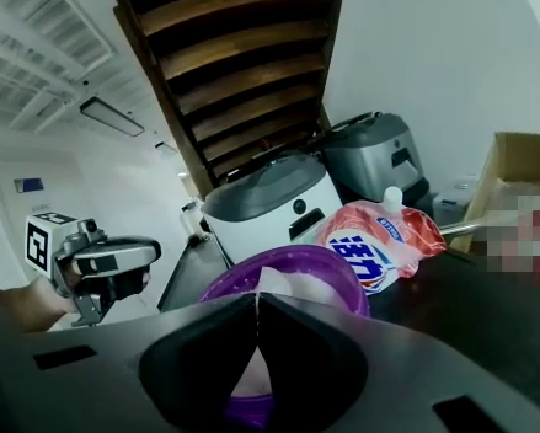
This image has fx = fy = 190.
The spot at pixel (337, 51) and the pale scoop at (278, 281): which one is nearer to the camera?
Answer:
the pale scoop at (278, 281)
